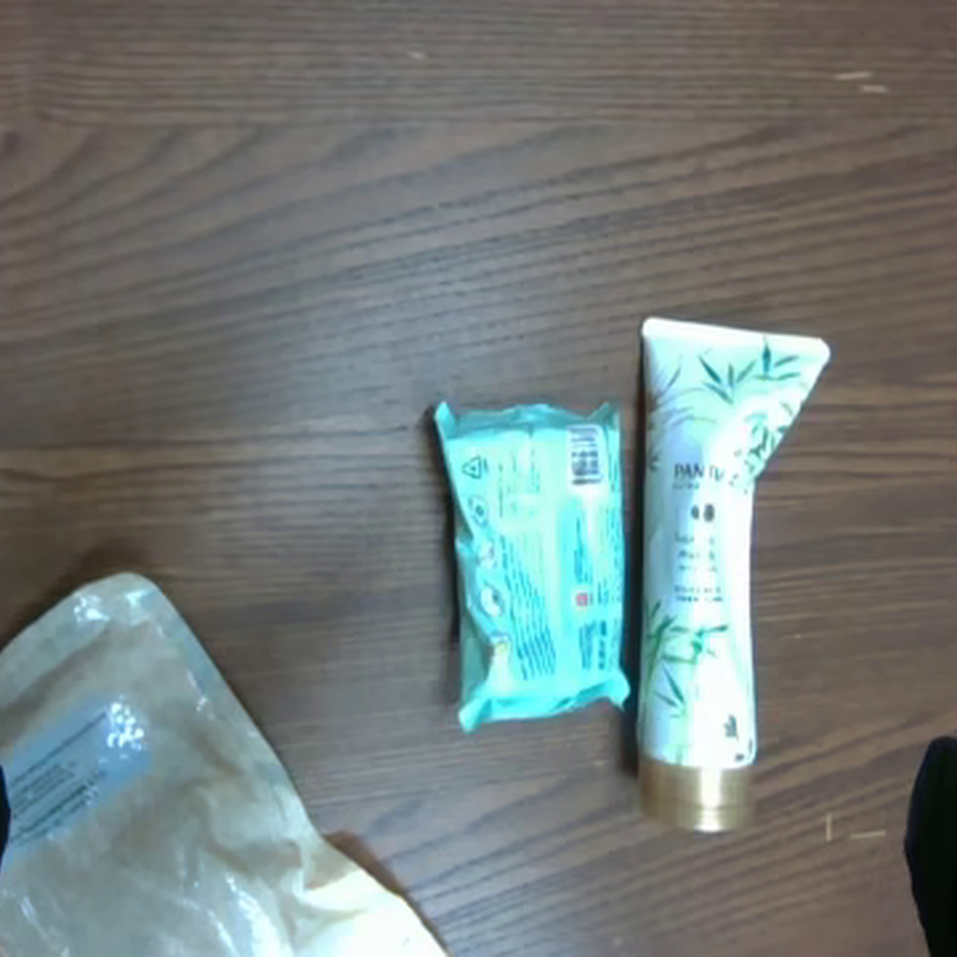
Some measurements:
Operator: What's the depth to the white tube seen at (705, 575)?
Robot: 34.6 cm
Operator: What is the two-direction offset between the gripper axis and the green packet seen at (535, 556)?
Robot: right 3.7 cm / down 10.9 cm
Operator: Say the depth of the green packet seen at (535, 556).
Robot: 35.0 cm
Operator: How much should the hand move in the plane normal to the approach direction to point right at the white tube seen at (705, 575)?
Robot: right 10.5 cm / down 11.4 cm
